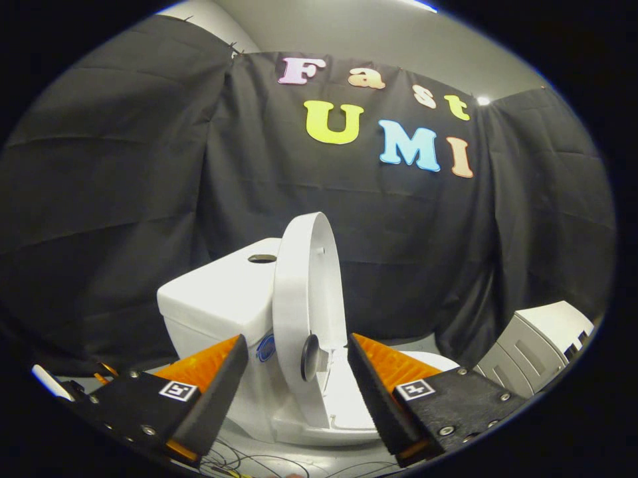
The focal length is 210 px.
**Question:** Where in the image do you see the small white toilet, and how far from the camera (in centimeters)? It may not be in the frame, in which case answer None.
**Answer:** 216,299, 20.1 cm

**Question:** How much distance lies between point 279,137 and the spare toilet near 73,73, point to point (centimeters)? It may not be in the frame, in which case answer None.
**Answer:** None

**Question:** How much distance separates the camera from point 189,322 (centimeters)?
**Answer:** 18.5

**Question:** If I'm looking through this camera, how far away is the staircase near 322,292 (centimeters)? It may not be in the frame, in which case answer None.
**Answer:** None

